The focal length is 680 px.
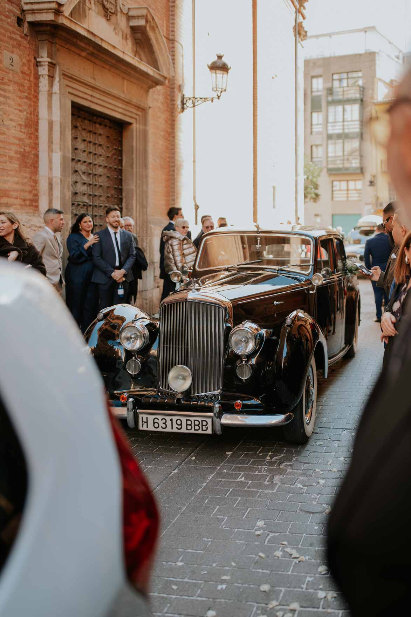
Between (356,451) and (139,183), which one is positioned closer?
(356,451)

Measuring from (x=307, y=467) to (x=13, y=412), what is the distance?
4.18 meters

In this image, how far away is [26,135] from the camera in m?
10.5

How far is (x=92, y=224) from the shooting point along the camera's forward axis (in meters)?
10.1

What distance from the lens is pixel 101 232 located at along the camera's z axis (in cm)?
1023

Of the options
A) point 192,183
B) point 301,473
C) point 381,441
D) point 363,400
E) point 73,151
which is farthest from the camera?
point 192,183

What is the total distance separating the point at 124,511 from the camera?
1557mm

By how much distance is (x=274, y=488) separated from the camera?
4828mm

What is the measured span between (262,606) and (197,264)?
499cm

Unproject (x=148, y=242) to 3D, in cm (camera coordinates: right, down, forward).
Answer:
(-124, -145, 1483)

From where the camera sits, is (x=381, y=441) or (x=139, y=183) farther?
(x=139, y=183)

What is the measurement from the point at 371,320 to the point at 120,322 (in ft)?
30.9

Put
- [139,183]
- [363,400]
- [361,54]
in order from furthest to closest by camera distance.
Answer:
[361,54] → [139,183] → [363,400]

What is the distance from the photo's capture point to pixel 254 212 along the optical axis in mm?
24828

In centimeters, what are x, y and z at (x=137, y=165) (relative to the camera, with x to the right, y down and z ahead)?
(-147, -309, 1466)

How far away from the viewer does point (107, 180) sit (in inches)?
543

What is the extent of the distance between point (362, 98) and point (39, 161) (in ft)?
204

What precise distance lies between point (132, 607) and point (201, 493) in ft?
10.9

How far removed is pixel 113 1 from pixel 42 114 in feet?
11.6

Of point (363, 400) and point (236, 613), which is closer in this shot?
point (236, 613)

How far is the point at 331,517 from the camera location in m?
1.31

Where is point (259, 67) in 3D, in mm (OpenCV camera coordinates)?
(1997, -8930, 25078)

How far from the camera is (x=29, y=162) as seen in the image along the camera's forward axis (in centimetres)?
1055
